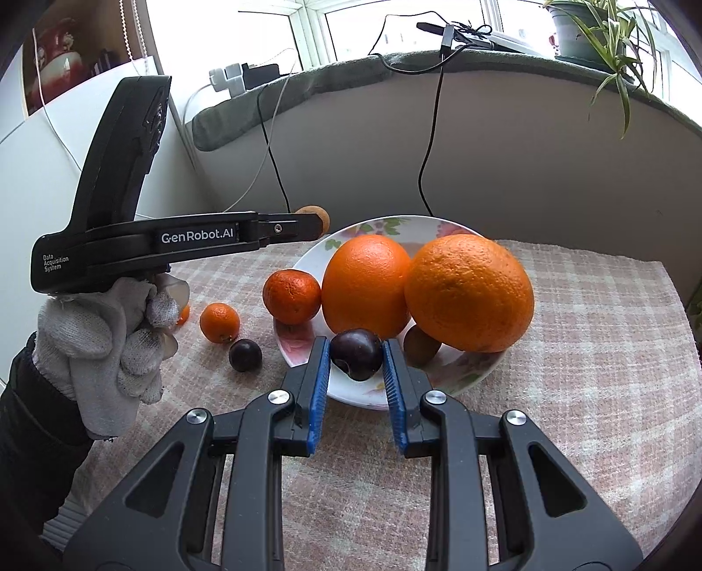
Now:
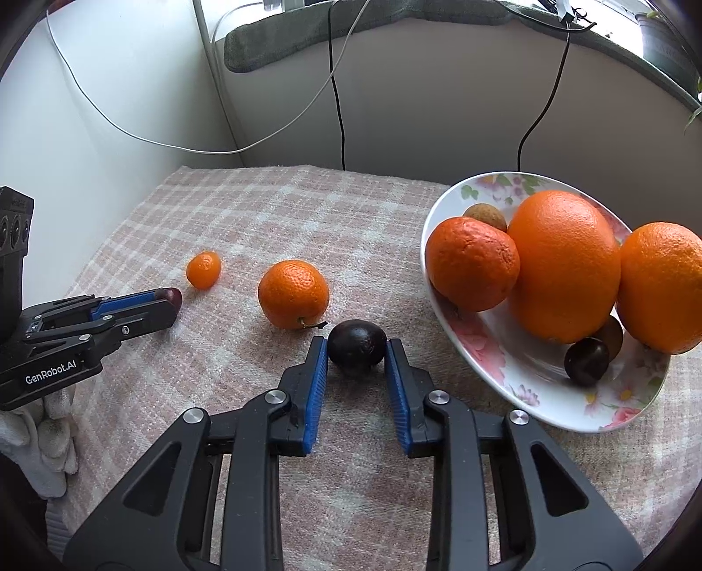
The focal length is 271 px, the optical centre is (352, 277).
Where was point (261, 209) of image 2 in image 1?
[217, 269]
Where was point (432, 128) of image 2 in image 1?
[352, 183]
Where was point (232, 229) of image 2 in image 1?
[199, 284]
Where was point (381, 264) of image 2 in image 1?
hidden
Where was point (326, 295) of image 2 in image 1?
[237, 324]
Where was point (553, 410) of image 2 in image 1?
[332, 386]
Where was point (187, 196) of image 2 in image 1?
hidden
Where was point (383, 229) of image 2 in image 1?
hidden
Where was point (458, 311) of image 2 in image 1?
[291, 326]
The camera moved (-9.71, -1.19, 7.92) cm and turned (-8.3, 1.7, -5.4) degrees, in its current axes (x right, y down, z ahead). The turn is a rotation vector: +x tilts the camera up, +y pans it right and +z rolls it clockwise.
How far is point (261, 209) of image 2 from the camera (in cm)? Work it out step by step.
Match in image 1: (217, 269)
Lens distortion: too large to triangulate
Depth by eye ≈ 22.4 cm
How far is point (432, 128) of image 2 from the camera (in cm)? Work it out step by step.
Match in image 1: (352, 183)
Lens distortion: too large to triangulate
Depth by eye ≈ 29.5 cm
